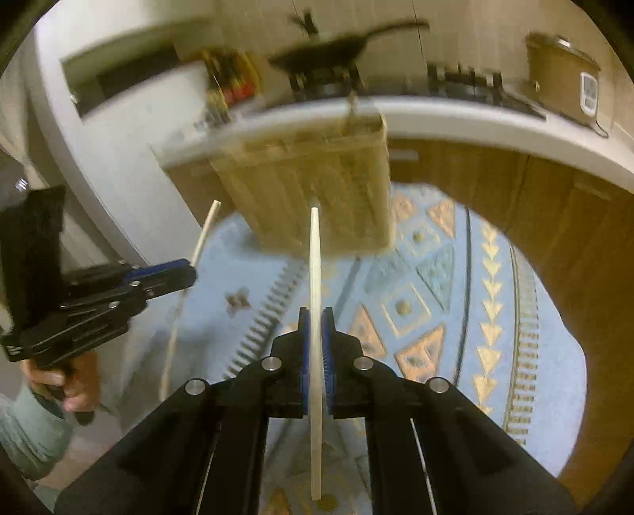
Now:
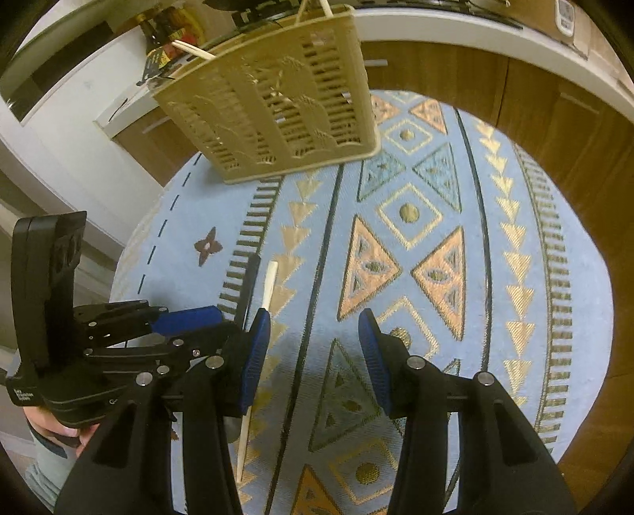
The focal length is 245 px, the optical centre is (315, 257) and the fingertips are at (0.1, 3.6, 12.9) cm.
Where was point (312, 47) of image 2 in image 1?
[346, 160]
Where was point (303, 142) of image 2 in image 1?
[329, 233]
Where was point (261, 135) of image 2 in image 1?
[296, 220]
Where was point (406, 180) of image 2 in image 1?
[408, 279]
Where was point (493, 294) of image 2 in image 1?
[460, 381]
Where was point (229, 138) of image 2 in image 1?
[270, 215]
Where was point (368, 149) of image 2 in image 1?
[382, 246]
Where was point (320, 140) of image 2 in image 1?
[343, 234]
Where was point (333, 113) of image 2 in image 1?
[357, 214]
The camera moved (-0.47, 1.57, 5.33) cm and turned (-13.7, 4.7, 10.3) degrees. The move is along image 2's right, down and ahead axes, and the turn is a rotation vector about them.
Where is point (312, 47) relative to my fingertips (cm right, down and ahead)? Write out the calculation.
In image 1: (346, 160)
Lens distortion: too large to triangulate
Depth: about 12.1 cm
Right of the camera: about -0.3 cm
Down from the camera: about -14.4 cm
Offset = (right, down, depth) - fingertips = (-0.3, -14.4, 12.1) - (0.1, 3.6, 12.9) = (-0.4, -18.0, -0.8) cm
Is that point where the fingertips would close? no
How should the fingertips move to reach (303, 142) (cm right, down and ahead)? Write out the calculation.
In image 1: (329, 233)
Lens distortion: too large to triangulate
Depth: about 20.9 cm
Right of the camera: about -1.2 cm
Down from the camera: about -10.8 cm
Offset = (right, down, depth) - fingertips = (-1.2, -10.8, 20.9) - (0.1, 3.6, 12.9) = (-1.3, -14.4, 8.0) cm
Is that point where the fingertips would close? no
